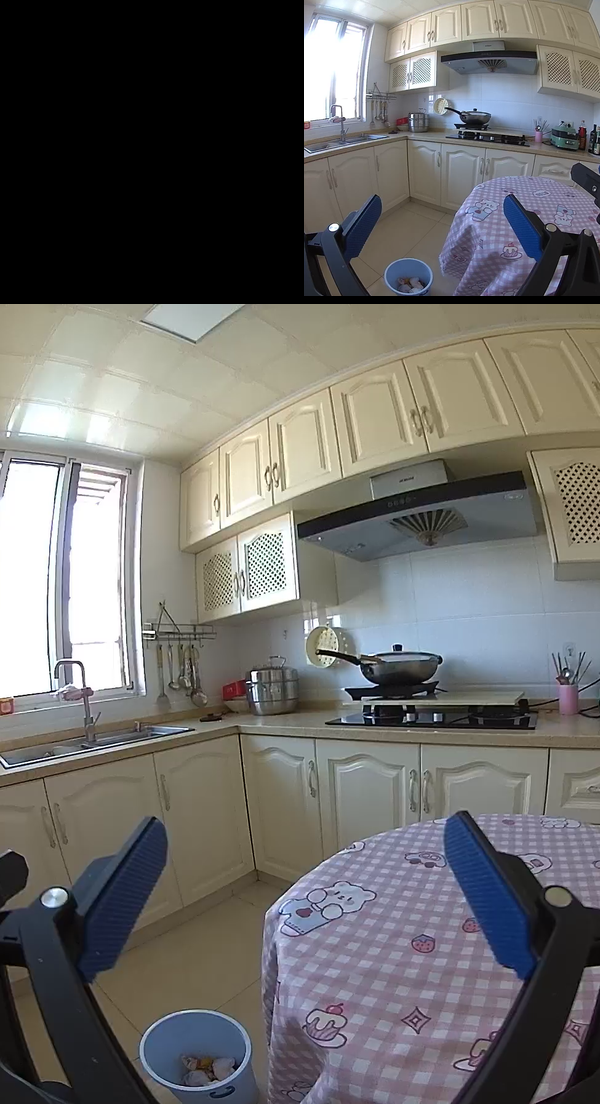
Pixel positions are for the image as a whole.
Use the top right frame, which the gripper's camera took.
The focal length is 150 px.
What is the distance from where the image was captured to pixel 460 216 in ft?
1.536

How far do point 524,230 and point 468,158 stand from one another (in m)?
1.220

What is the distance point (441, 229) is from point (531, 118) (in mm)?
1479

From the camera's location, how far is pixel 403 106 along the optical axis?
86.07 inches

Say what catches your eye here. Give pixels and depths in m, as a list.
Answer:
- pale blue bin (408, 280): 0.635 m
- round table (496, 243): 0.309 m

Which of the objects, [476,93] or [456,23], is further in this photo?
[476,93]

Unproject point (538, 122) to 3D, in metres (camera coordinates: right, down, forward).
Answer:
(0.967, -0.285, 1.487)

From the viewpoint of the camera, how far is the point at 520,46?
1182 mm

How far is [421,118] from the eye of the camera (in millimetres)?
1826

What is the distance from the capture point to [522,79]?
147.9 centimetres

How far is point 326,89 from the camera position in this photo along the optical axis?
1.164 m

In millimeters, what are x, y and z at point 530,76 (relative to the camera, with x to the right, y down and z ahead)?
(898, -808, 1433)

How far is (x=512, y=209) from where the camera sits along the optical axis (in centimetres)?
10.0

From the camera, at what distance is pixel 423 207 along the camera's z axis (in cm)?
159.1

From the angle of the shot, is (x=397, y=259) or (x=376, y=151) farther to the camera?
(x=376, y=151)

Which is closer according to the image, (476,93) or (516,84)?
(516,84)

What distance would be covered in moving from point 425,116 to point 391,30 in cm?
141.0

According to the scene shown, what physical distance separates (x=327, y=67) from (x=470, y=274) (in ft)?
6.848
